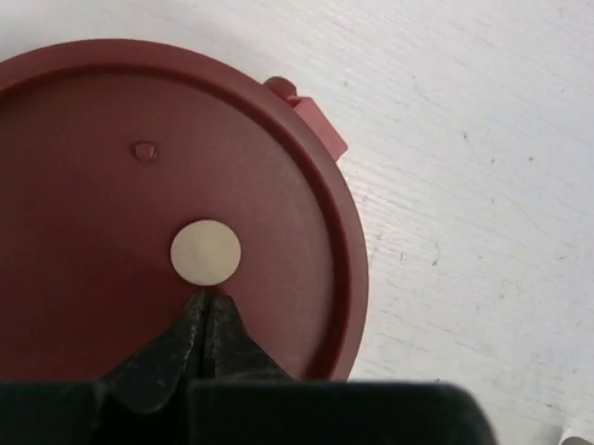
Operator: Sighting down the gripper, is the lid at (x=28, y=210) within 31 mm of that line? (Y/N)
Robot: N
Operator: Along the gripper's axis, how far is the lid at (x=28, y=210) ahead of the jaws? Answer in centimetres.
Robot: 1.1 cm more.
